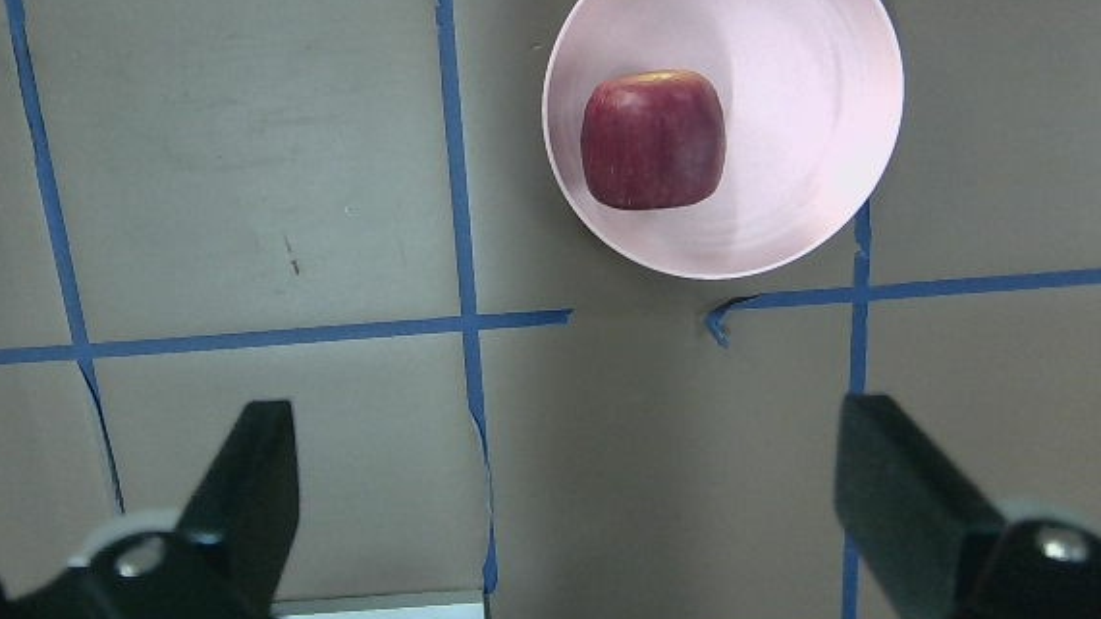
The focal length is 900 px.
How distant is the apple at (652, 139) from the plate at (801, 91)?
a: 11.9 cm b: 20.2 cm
a

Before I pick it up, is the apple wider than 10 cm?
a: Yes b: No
b

